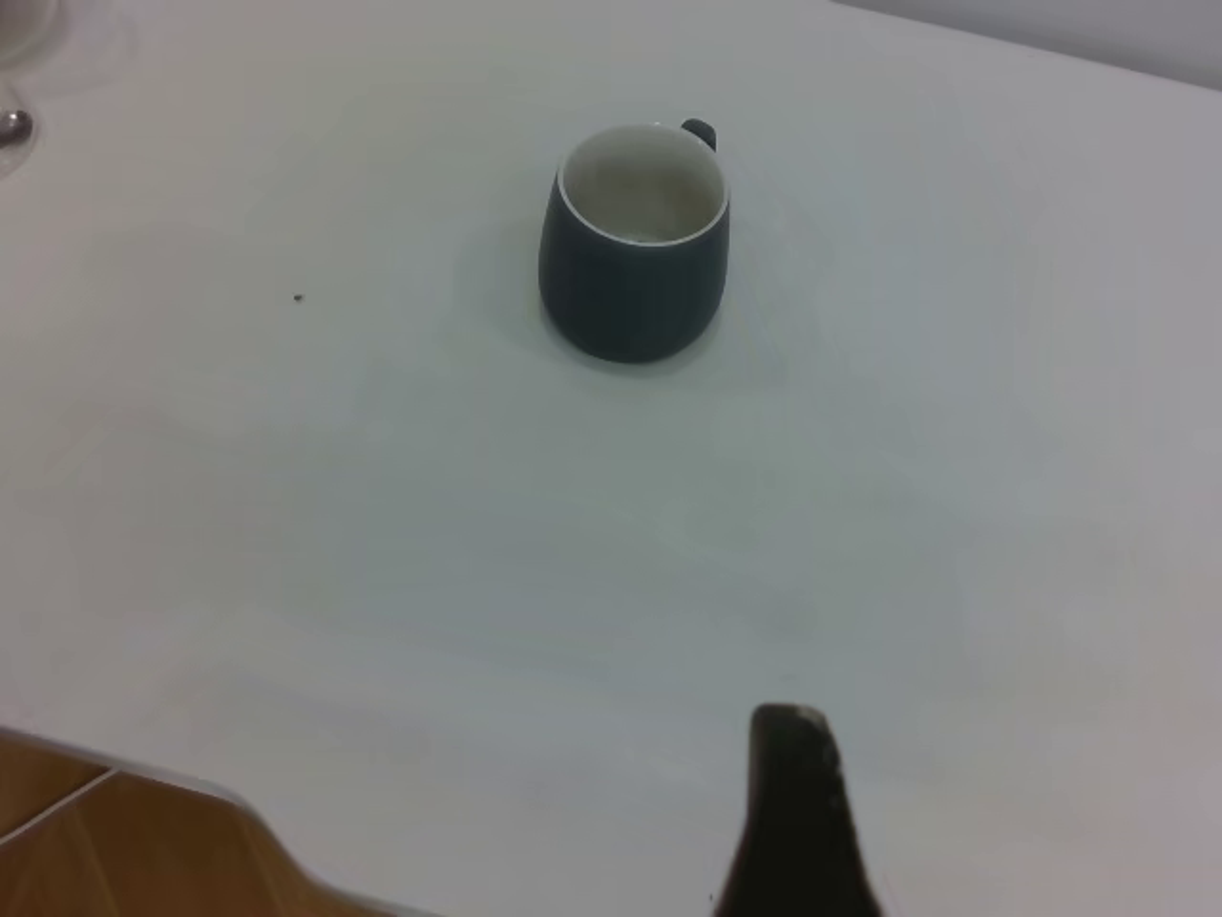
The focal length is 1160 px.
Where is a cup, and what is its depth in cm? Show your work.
Position in the image: (634, 253)
Edge pixels: (633, 127), (633, 362)
Apparent size = 362 - 127 = 235 px
True size: about 11.3 cm
Depth = focal length * true size / apparent size = 1160 * 11.3 / 235 = 55.8 cm
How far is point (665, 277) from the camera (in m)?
0.536
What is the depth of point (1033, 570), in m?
0.543
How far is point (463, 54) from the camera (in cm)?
70.4
